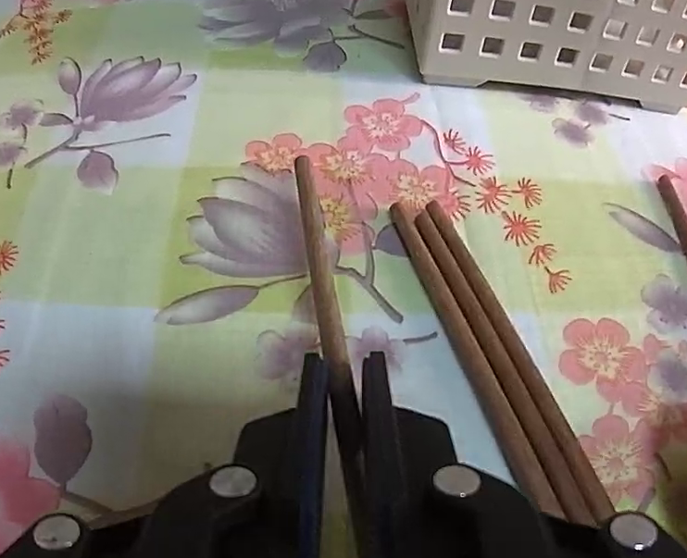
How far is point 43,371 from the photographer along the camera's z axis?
0.483 ft

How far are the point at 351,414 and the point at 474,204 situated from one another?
0.302 feet

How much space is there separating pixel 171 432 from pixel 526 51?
194 millimetres

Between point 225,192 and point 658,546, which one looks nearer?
point 658,546

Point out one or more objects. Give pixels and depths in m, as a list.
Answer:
- single chopstick (316, 254): 0.174 m

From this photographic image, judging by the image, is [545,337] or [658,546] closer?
[658,546]

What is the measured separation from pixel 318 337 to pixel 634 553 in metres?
0.110

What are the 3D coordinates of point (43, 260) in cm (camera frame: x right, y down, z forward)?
(-9.7, -0.5, 16.7)

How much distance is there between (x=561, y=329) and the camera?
0.168 meters

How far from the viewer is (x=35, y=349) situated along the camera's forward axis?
15.0cm

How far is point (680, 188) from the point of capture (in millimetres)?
209

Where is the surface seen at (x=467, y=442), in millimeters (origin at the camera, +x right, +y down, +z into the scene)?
(33, 44, 147)

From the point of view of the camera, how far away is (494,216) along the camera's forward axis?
7.52 inches

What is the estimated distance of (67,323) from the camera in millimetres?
156

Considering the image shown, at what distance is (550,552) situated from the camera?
65 mm

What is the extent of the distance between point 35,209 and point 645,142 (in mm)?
249

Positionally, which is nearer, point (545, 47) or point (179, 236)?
point (179, 236)

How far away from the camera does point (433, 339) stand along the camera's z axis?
16.4 cm
